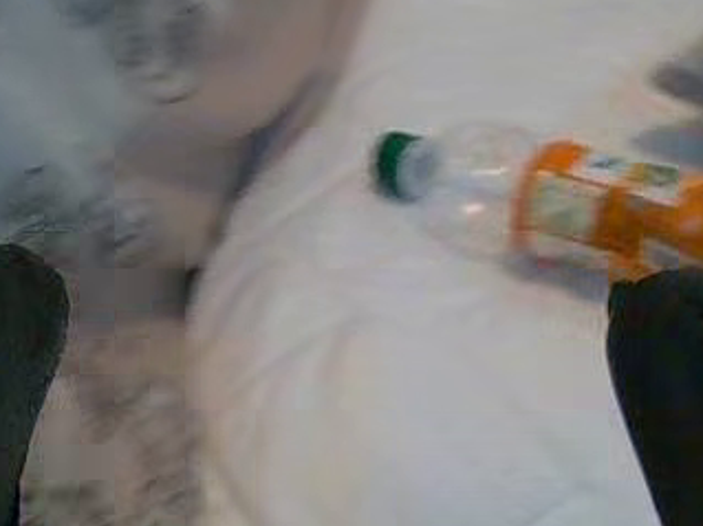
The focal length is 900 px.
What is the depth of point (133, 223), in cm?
36.8
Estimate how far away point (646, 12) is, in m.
0.584
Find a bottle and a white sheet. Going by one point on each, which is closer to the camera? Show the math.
Bottle: at (488, 188), depth ≈ 41.3 cm
White sheet: at (439, 520), depth ≈ 31.3 cm
Compare the depths: 31.3 < 41.3
Closer: white sheet
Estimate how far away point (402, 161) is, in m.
0.438
